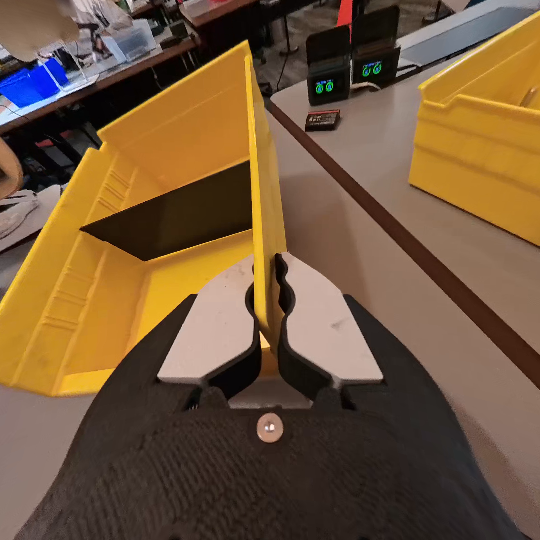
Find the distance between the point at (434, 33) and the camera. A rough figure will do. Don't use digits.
forty-nine centimetres

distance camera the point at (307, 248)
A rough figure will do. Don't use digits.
twenty-six centimetres

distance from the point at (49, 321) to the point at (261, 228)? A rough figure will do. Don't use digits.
twenty centimetres

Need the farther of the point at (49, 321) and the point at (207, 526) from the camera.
the point at (49, 321)

